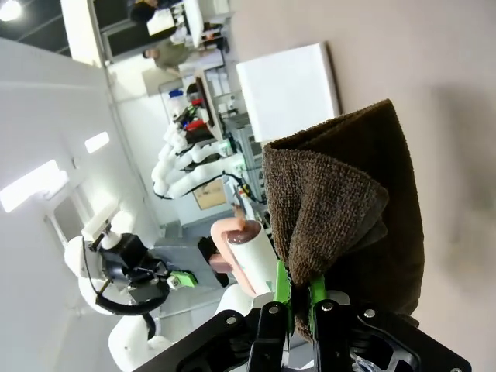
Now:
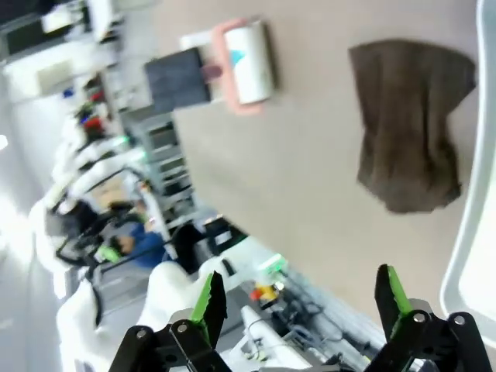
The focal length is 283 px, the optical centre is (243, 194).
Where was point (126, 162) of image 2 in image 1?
[226, 167]
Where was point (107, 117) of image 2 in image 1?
[208, 122]
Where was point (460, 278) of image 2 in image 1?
out of view
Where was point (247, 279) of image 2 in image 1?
hidden
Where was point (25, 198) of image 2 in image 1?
[127, 190]
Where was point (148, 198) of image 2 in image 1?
[246, 203]
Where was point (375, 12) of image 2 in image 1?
[451, 33]
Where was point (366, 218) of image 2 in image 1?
[430, 300]
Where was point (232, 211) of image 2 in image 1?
hidden
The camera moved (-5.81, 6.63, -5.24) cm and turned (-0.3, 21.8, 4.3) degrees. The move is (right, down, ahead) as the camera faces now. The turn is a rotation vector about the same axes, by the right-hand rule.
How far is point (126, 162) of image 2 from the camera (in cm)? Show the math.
In image 1: (226, 167)
Lens distortion: too large to triangulate
Depth by eye ≈ 196.1 cm
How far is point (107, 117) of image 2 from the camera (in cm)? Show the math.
In image 1: (208, 122)
Lens distortion: too large to triangulate
Depth by eye ≈ 188.8 cm
